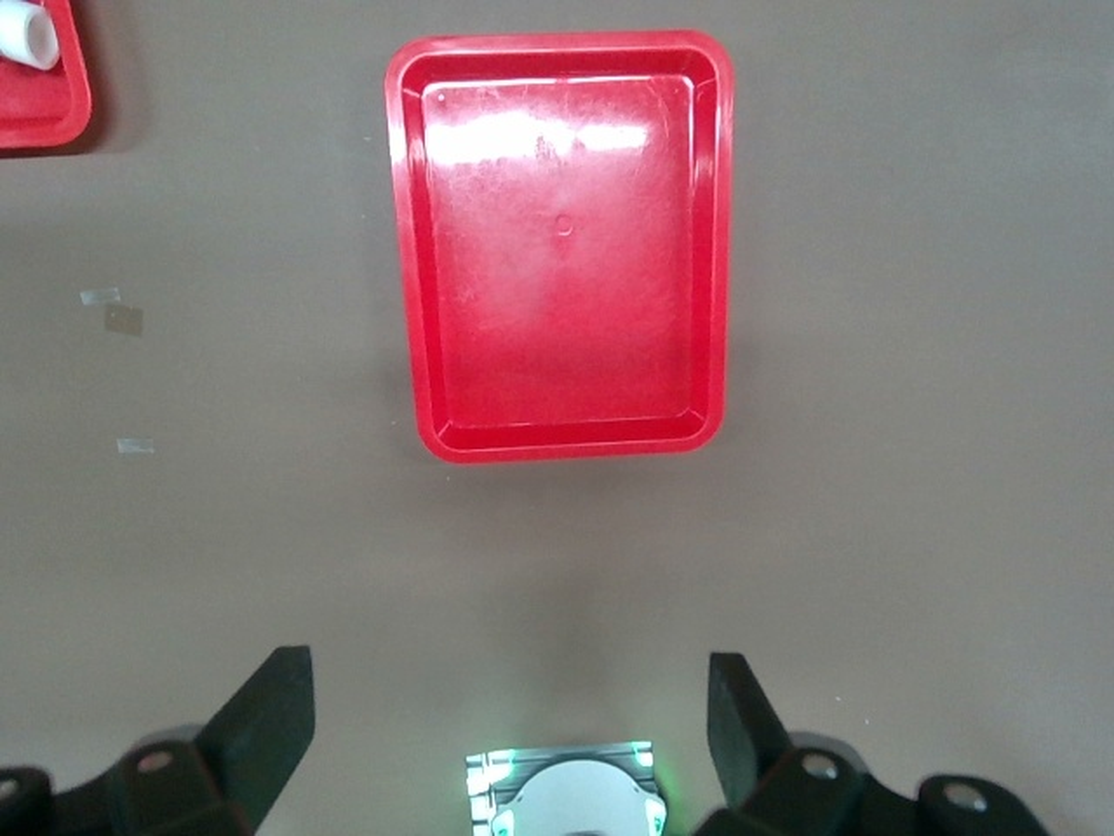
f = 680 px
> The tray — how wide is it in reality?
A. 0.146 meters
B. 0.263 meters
B.
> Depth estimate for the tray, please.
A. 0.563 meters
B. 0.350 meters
A.
